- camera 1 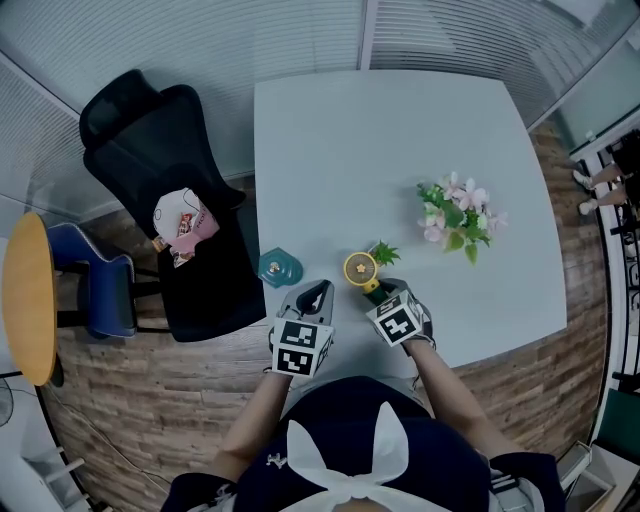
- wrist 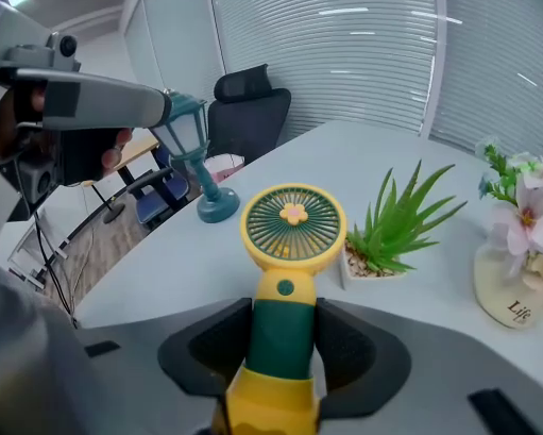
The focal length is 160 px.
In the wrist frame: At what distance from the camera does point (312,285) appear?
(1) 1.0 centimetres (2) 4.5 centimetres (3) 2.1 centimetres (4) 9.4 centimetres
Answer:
4
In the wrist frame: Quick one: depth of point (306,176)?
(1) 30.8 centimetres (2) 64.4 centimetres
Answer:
1
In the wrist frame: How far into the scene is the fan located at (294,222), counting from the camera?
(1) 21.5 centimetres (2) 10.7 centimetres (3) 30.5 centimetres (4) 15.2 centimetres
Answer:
2
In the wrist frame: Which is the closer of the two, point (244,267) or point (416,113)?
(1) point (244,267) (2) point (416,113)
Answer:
1
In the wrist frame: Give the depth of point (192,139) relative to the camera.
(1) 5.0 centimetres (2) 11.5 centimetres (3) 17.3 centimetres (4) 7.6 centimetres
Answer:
3
